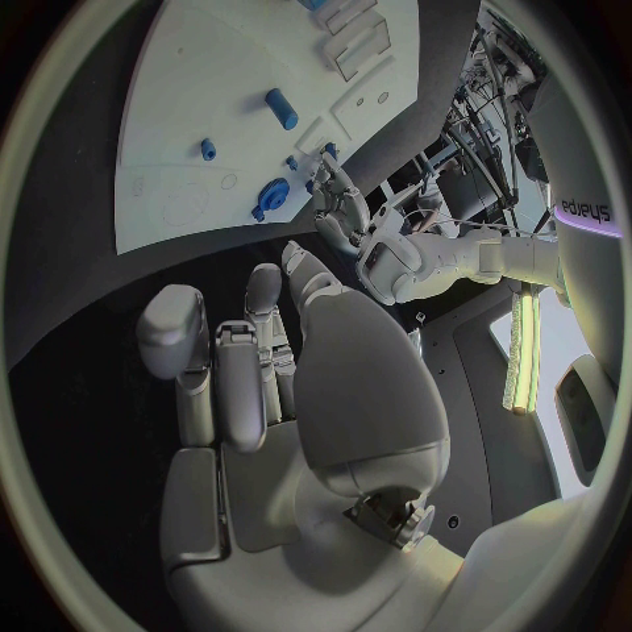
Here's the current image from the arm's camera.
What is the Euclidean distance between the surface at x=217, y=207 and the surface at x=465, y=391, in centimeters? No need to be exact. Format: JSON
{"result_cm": 213}
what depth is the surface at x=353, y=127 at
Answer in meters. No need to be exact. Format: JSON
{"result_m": 0.23}
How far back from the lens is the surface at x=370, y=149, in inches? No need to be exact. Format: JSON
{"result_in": 13}
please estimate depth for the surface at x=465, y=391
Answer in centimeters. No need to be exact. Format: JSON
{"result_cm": 131}
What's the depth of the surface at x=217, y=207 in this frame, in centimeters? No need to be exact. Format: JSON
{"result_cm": 22}
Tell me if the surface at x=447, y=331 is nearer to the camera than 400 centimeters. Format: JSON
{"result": true}
